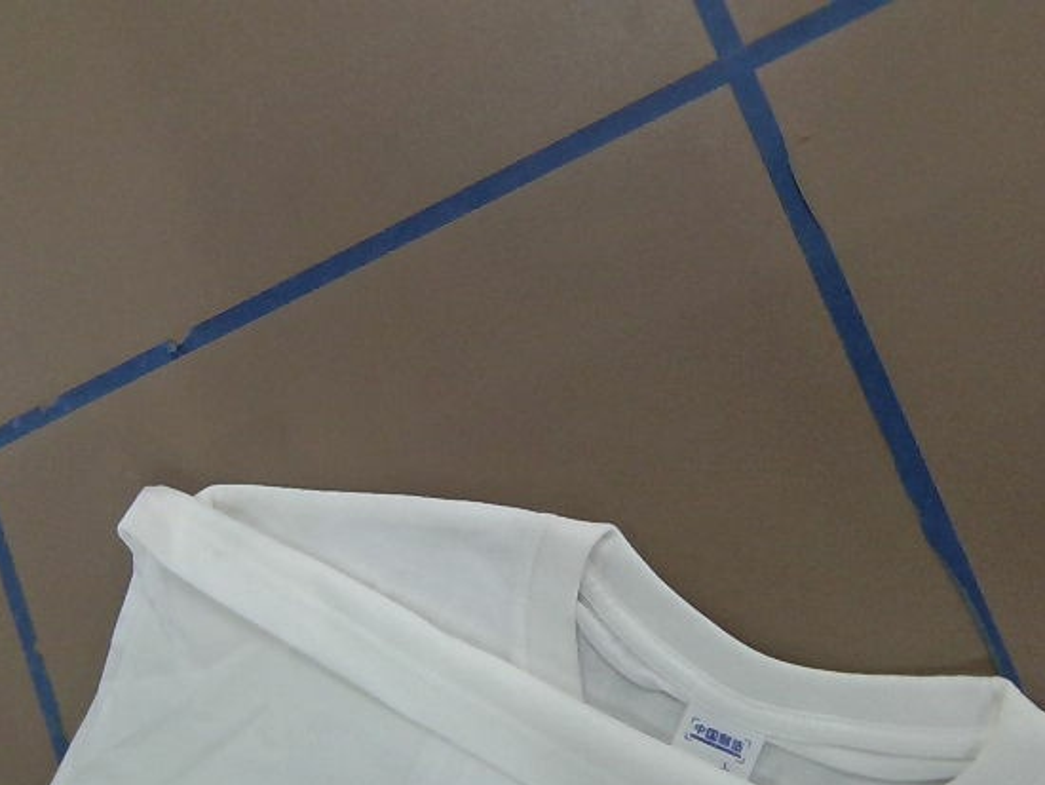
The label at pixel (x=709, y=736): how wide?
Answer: 1.8 centimetres
